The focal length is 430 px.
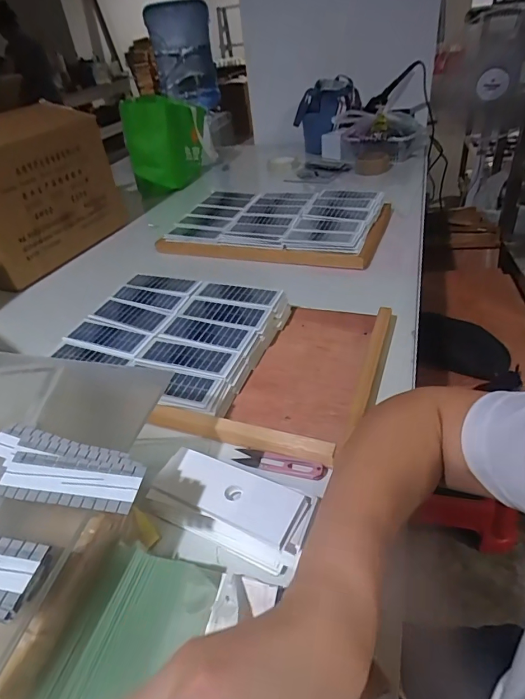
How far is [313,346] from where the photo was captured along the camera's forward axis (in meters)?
0.637

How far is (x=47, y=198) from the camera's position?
894mm

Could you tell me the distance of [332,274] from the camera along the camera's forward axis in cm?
82.5

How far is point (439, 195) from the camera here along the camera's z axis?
1.358 metres

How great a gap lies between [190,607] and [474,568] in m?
0.969

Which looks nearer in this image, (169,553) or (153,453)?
(169,553)

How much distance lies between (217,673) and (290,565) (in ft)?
0.726

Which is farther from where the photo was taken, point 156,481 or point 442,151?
point 442,151

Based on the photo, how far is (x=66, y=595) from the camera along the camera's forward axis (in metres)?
0.321

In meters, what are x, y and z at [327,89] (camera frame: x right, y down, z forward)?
(0.191, -0.772, 1.262)

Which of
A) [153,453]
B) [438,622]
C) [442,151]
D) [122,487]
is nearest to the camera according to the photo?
[122,487]

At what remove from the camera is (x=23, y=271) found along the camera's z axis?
2.905 feet

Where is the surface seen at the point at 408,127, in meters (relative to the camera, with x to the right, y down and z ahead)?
(0.420, -0.637, 1.223)

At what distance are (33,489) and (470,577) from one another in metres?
1.089

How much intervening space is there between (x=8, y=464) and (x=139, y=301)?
392 mm

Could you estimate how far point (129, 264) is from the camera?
3.654 feet

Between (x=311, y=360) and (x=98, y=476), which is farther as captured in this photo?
(x=311, y=360)

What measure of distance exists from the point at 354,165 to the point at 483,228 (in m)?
0.516

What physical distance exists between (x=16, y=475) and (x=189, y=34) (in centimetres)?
167.9

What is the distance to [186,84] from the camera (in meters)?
1.736

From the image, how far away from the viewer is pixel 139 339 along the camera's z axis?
639mm

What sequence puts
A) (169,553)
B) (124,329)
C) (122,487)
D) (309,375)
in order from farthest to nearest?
(124,329)
(309,375)
(169,553)
(122,487)

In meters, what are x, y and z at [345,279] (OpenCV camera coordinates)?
(0.160, -0.135, 0.819)
